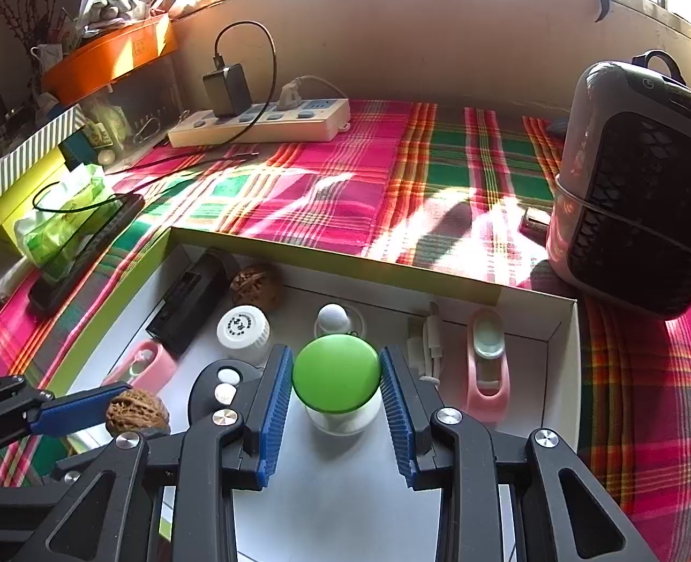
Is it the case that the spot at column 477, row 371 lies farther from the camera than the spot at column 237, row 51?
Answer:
nope
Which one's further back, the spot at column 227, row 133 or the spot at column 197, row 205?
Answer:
spot at column 227, row 133
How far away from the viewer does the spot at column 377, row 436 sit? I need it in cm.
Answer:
13.2
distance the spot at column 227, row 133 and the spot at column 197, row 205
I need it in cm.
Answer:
13.7
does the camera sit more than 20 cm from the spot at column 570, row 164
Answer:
nope
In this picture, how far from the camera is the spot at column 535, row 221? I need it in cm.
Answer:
20.2
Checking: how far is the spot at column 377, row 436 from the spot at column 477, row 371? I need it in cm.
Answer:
5.1
